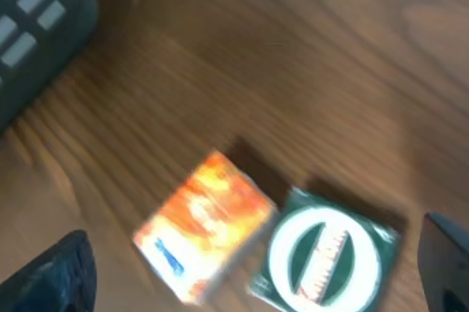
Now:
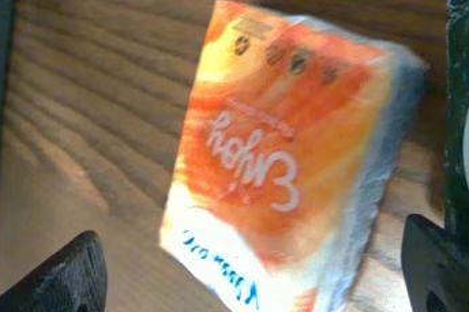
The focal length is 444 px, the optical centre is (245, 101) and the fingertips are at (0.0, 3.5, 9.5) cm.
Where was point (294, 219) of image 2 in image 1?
[219, 250]
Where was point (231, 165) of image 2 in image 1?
[196, 218]
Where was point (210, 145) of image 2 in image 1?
[189, 206]
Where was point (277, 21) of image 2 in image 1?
[238, 172]
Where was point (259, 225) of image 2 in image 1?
[203, 246]
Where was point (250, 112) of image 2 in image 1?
[214, 202]
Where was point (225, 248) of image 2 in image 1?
[179, 251]
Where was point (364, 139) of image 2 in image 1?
[251, 230]
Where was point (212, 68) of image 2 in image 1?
[203, 176]
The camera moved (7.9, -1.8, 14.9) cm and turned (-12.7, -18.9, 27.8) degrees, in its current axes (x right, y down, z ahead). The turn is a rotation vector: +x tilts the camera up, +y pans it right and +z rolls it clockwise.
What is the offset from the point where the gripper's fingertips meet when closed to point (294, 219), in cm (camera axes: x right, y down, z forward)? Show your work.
Match in image 1: (219, 250)
Lens distortion: small
Corrected for the turn = (219, 250) rotated by (12.7, 18.9, -27.8) degrees = (412, 114)
Shift in x = 412 - 294 = 118 px
Pixels from centre = 412 - 245 = 167 px
Depth = (focal length * move right - pixels from centre * move ahead) / shift = (444 * 7.9 - 167 * 14.9) / 118 = (3507.6 - 2488.3) / 118 = 1019.3 / 118 = 8.6 cm
Right of the camera = (x - centre x) * depth / focal length = (294 - 245) * 8.6 / 444 = 0.9 cm
Down from the camera = (y - centre y) * depth / focal length = (219 - 101) * 8.6 / 444 = 2.3 cm
Offset = (right, down, depth) - fingertips = (0.9, 2.3, 8.6) - (0.0, 3.5, 9.5) = (0.9, -1.2, -0.9) cm
Is that point where the fingertips would close? maybe
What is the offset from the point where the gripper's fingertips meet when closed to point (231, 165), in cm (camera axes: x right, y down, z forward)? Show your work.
Match in image 1: (196, 218)
Lens distortion: small
Corrected for the turn = (196, 218) rotated by (12.7, 18.9, -27.8) degrees = (376, 96)
Shift in x = 376 - 231 = 145 px
Pixels from centre = 376 - 245 = 131 px
Depth = (focal length * move right - pixels from centre * move ahead) / shift = (444 * 7.9 - 131 * 14.9) / 145 = (3507.6 - 1951.9) / 145 = 1555.7 / 145 = 10.7 cm
Right of the camera = (x - centre x) * depth / focal length = (231 - 245) * 10.7 / 444 = -0.3 cm
Down from the camera = (y - centre y) * depth / focal length = (165 - 101) * 10.7 / 444 = 1.5 cm
Offset = (right, down, depth) - fingertips = (-0.3, 1.5, 10.7) - (0.0, 3.5, 9.5) = (-0.3, -2.0, 1.2) cm
Is that point where the fingertips would close? no
